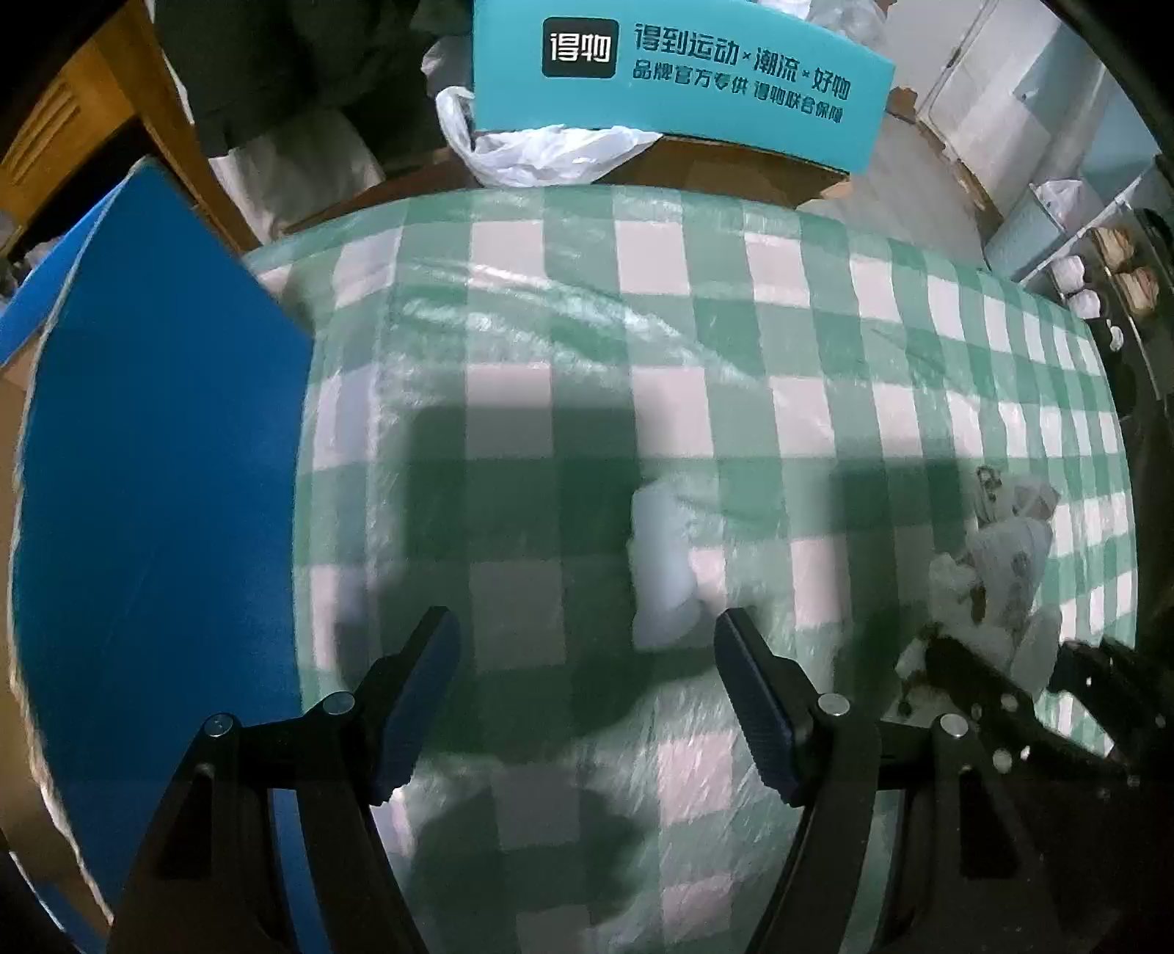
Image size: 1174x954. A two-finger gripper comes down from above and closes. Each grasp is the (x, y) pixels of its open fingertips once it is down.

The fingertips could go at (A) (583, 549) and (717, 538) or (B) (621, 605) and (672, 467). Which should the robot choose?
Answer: A

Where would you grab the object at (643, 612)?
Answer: [[583, 572], [723, 558]]

